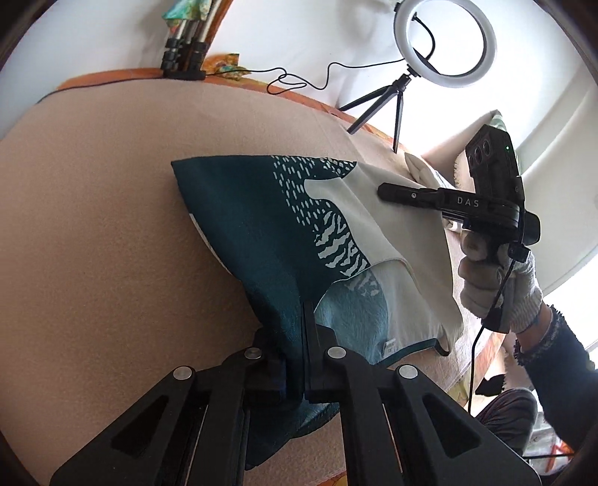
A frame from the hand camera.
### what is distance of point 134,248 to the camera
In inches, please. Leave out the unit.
4.9

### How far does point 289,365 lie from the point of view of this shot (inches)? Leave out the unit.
3.2

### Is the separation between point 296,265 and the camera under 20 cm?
Yes.

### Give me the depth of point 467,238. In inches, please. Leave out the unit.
7.3

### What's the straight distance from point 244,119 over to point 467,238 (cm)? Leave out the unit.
30.5

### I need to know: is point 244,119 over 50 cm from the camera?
No.

